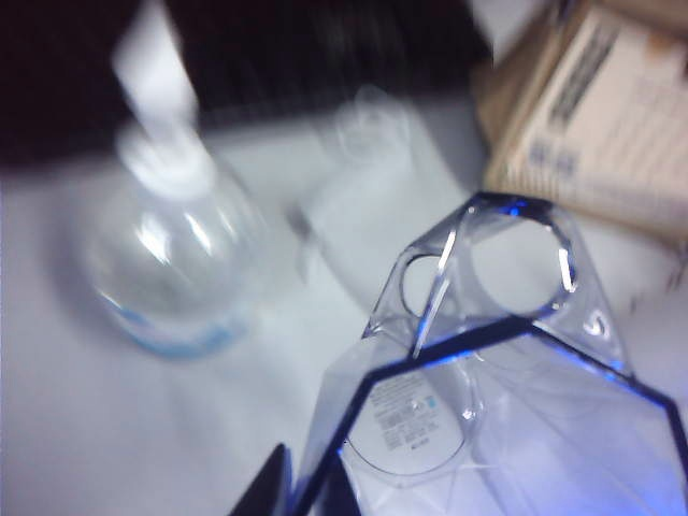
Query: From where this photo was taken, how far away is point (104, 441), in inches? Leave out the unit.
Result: 10.0
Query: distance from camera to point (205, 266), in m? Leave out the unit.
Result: 0.221
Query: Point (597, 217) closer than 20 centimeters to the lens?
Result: no
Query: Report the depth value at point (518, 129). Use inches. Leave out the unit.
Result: 13.5
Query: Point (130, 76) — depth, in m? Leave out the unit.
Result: 0.152
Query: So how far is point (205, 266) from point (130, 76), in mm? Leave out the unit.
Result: 91
